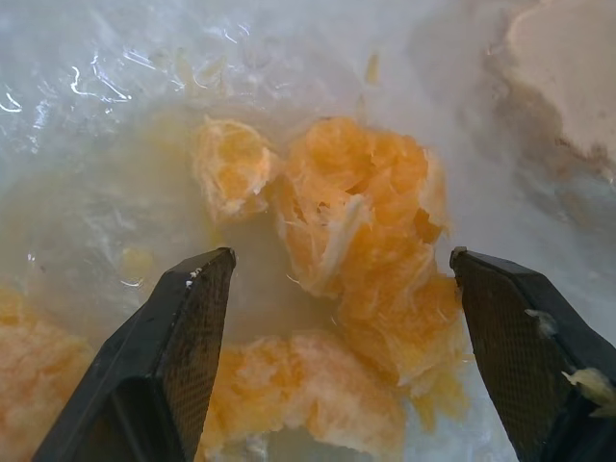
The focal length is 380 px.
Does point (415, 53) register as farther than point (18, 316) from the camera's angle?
Yes

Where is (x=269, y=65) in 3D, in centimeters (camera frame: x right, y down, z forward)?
(-1.1, -4.9, 11.0)

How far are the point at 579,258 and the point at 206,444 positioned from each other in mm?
131

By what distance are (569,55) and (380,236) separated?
0.07 meters

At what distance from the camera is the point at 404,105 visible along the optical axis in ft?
0.39

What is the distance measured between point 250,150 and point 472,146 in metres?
0.07

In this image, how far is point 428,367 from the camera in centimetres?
9.6

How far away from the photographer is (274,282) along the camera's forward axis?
10.6 centimetres

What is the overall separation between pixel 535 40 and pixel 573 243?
68 mm

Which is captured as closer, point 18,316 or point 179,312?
point 179,312

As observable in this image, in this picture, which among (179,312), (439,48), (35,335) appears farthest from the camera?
(439,48)

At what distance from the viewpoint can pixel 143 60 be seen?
104 mm

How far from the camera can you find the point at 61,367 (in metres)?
0.09

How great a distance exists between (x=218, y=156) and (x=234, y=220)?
17 millimetres

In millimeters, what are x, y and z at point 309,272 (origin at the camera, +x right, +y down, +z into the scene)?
(1, 10, 92)

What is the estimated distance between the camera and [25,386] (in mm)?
86

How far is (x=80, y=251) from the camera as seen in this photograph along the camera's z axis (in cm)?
10.3

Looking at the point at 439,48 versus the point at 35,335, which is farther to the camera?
the point at 439,48

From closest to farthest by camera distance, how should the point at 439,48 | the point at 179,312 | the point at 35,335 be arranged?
the point at 179,312, the point at 35,335, the point at 439,48

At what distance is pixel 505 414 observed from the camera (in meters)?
0.07

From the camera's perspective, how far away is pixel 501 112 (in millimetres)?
117

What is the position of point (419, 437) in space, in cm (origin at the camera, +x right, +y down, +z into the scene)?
(3.4, 6.1, 11.2)

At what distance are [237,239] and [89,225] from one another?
1.60 inches
